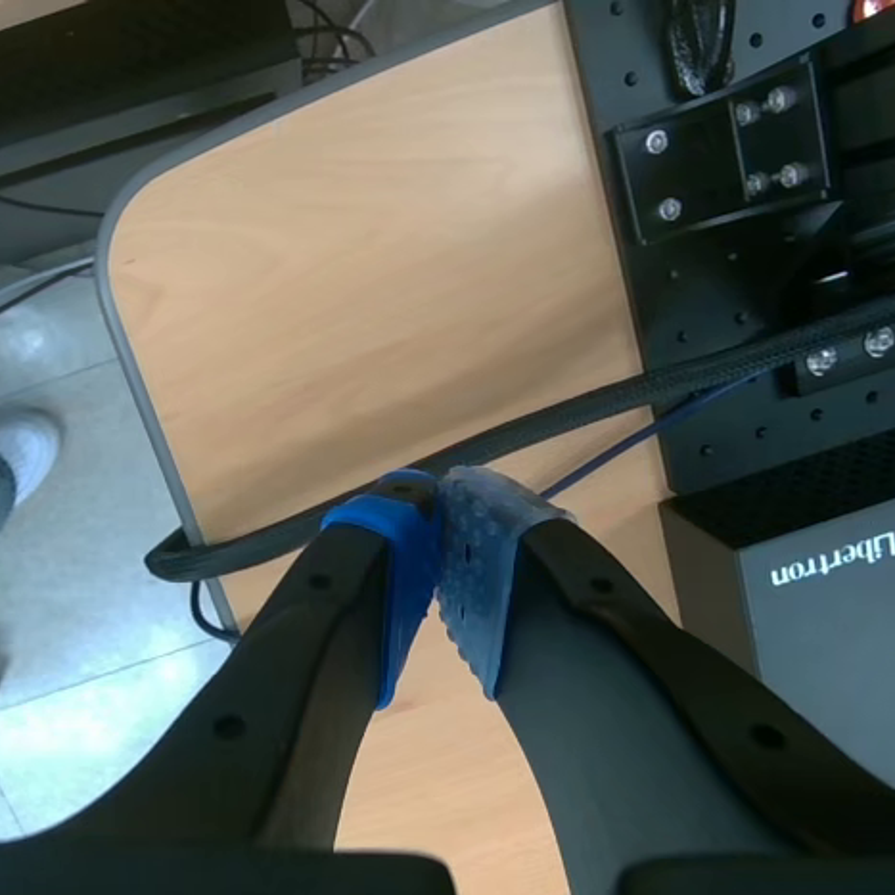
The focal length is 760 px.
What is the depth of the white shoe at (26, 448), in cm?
103.1
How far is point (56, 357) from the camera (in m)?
1.048
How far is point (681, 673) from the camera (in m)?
0.074
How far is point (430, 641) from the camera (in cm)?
40.1
